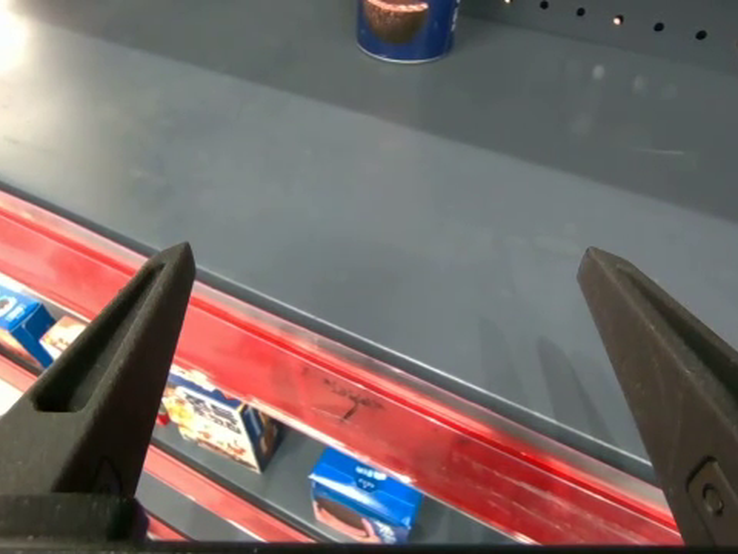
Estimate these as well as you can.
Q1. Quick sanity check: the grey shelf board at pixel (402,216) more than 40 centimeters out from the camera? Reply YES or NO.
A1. NO.

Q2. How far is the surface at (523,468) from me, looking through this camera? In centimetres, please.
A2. 18.4

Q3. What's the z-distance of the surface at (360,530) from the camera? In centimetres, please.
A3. 44.5

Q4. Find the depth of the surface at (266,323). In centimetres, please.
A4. 21.1

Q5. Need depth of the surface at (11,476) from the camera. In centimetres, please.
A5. 6.4

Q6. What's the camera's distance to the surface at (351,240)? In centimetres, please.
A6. 23.9

